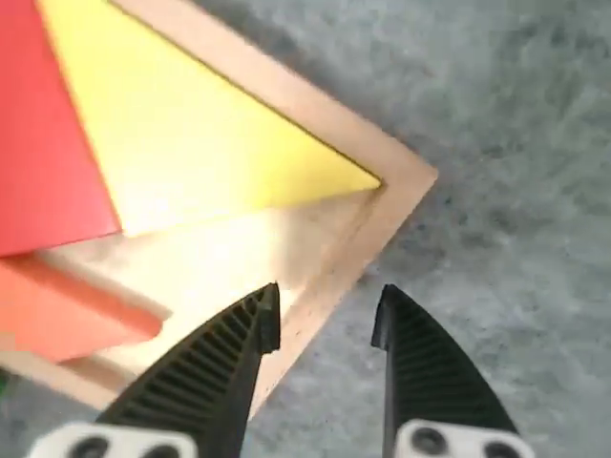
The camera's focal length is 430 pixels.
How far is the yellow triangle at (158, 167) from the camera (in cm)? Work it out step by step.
Real size ≈ 4.9 cm
Edge pixels: (122, 223), (219, 76)
Size in the image = √((219 - 122)² + (223 - 76)²) = 176 px
Distance from the camera = focal length · real size / size in the image = 430 · 4.9 / 176 = 12.0 cm
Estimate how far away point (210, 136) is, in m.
0.11
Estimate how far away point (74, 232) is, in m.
0.12
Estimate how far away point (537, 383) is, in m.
0.14
